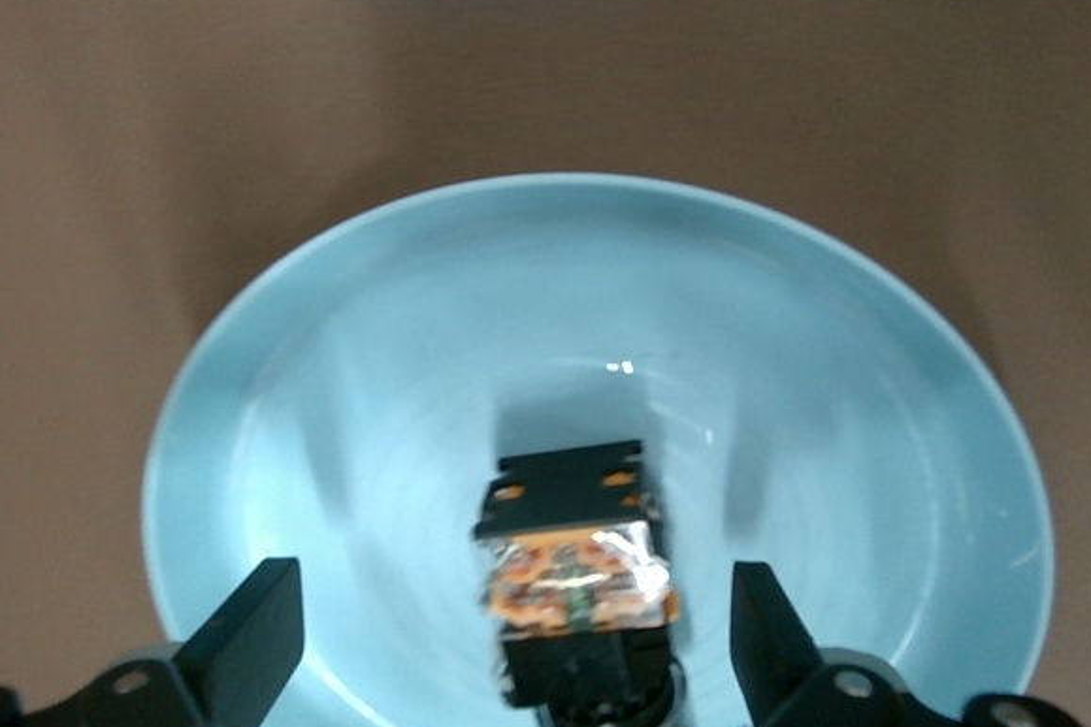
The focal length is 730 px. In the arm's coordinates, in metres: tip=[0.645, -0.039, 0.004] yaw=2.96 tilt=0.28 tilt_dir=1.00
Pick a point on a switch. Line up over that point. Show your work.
Switch: pixel (575, 590)
Where the gripper would land: (517, 602)
Error right in the picture: about 0.014 m
Error up in the picture: about 0.021 m
Picture right, in the arm's axes = (cos(yaw), sin(yaw)) = (cos(2.96), sin(2.96)) = (-0.984, 0.181)
Picture up, in the arm's axes = (-sin(yaw), cos(yaw)) = (-0.181, -0.984)
Move = error right * picture right + error up * picture up = 0.014 * (-0.984, 0.181) + 0.021 * (-0.181, -0.984) = (-0.018, -0.018) m
New position = tip + move = (0.645, -0.039) + (-0.018, -0.018) = (0.627, -0.057) m
Distance to move = sqrt((-0.018)^2 + (-0.018)^2) = 0.025 m
Already lined up (within 0.02 m)? 0.025 >= 0.02, so no
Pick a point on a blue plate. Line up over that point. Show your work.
Blue plate: pixel (841, 377)
Where the gripper would land: (517, 602)
Error right in the picture: about 0.065 m
Error up in the picture: about 0.056 m
Picture right, in the arm's axes = (cos(yaw), sin(yaw)) = (cos(2.96), sin(2.96)) = (-0.984, 0.181)
Picture up, in the arm's axes = (-sin(yaw), cos(yaw)) = (-0.181, -0.984)
Move = error right * picture right + error up * picture up = 0.065 * (-0.984, 0.181) + 0.056 * (-0.181, -0.984) = (-0.074, -0.043) m
New position = tip + move = (0.645, -0.039) + (-0.074, -0.043) = (0.571, -0.082) m
Distance to move = sqrt((-0.074)^2 + (-0.043)^2) = 0.086 m
Already lined up (within 0.02 m)? 0.086 >= 0.02, so no
